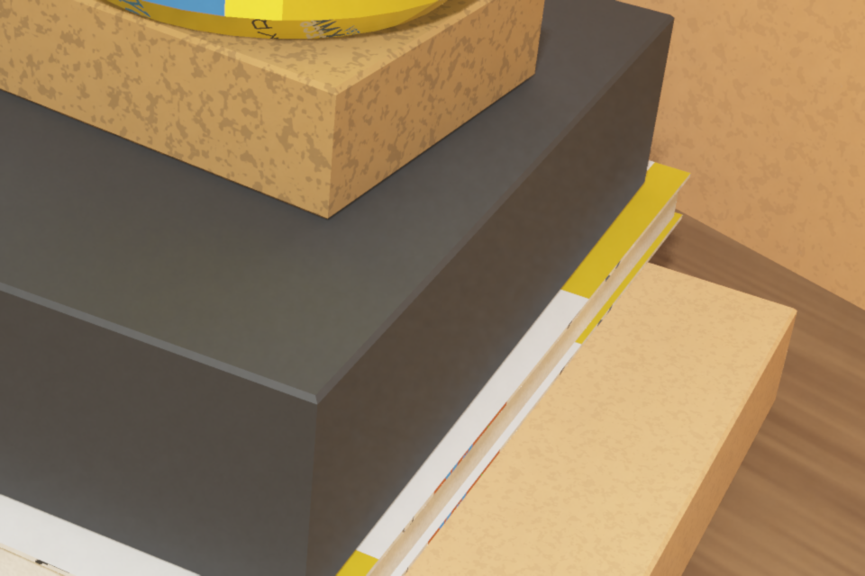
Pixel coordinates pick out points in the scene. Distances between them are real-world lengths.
1. I'm wondering how far the point at x=246, y=373 is from the point at x=558, y=49.
12.9 centimetres
2. I'm wondering how far the point at x=292, y=170 is from the point at x=197, y=221.
1.7 centimetres
3. I'm wondering how far the point at x=748, y=304 is from the point at x=771, y=280.
6.2 centimetres
4. What distance is the point at x=558, y=49 from the camera at?
34.2 centimetres
5. The point at x=771, y=280 and the point at x=197, y=221: which is further from the camera?
the point at x=771, y=280
6. Does the point at x=246, y=373 appear closer to the camera than the point at x=748, y=304 in this picture?
yep
7. Report the depth value at the point at x=292, y=170.
27.6 centimetres
8. How far from the camera would you say the point at x=215, y=410 is?
24.6 centimetres
